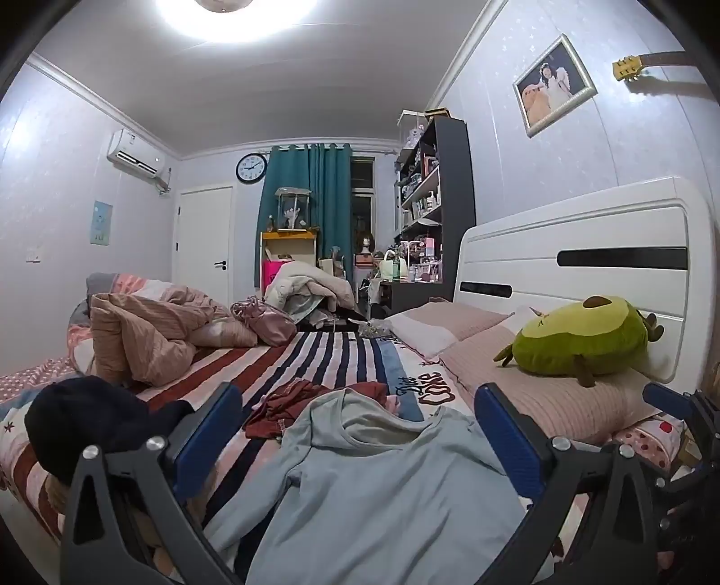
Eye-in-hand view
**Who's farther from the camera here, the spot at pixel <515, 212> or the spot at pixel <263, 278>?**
The spot at pixel <263, 278>

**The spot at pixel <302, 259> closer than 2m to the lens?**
No

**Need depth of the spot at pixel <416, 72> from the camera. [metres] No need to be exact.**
1.7m

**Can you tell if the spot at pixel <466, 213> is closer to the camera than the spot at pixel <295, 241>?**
Yes

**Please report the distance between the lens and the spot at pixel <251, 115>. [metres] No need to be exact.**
2.3m

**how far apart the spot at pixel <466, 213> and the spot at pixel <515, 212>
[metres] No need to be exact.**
0.5m

